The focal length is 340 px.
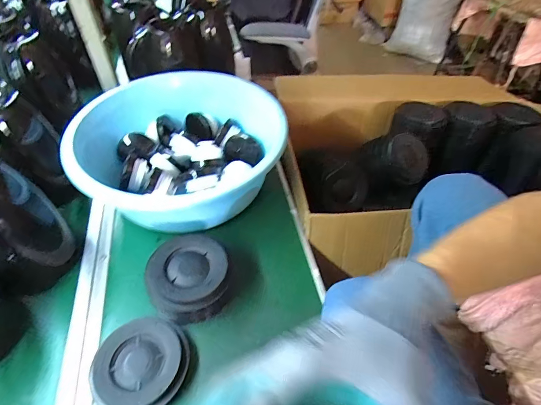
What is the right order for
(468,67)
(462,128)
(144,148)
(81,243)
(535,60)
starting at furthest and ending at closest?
1. (468,67)
2. (535,60)
3. (462,128)
4. (144,148)
5. (81,243)

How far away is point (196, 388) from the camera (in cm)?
43.4

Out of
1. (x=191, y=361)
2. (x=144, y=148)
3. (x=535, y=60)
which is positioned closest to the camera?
(x=191, y=361)

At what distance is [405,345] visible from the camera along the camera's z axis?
0.673ft

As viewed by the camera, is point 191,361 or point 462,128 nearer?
point 191,361

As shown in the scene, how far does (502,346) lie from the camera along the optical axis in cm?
45.8

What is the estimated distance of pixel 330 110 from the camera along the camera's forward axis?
3.087 ft

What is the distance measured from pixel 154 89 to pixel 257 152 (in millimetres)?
264

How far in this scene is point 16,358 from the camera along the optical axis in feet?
1.56

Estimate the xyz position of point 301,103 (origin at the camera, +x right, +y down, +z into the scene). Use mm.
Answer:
(84, -270, 929)

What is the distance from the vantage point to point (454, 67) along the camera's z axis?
7.047ft

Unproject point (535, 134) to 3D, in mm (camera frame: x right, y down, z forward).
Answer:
(648, -166, 837)

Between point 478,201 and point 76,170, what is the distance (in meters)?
0.59

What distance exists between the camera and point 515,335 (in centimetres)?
43.4

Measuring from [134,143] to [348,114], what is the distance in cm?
56.6

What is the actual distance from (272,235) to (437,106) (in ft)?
1.94

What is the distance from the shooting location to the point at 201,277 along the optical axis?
48.6 cm

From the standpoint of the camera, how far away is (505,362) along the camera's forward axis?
466 millimetres

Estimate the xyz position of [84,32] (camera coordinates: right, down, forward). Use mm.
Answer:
(-376, -343, 691)

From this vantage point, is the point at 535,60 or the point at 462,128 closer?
the point at 462,128

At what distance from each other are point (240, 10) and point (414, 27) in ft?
4.48

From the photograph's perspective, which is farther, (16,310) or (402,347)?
(16,310)

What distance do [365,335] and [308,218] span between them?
1.261 feet
